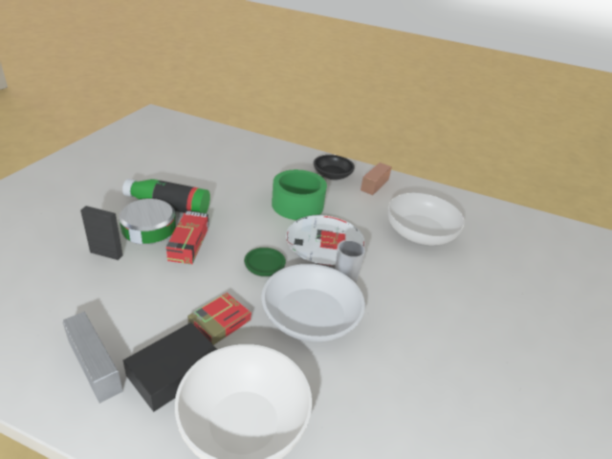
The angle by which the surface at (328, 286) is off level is 47°.
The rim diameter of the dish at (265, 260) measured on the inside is 5.7cm.
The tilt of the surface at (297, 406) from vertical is 38°.
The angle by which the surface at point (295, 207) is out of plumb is 0°.
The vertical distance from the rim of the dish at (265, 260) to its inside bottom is 0.8cm.
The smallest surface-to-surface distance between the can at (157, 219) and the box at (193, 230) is 1.1cm.
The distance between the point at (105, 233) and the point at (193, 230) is 12.5cm.
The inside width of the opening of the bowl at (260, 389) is 13.3cm.
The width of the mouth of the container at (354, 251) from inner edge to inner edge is 3.7cm.
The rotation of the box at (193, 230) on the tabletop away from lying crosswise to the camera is 85°.
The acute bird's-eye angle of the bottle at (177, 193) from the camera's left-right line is 12°.
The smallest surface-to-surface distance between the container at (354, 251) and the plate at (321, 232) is 0.8cm.
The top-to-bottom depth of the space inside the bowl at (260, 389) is 4.2cm.
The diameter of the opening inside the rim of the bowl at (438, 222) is 12.9cm.
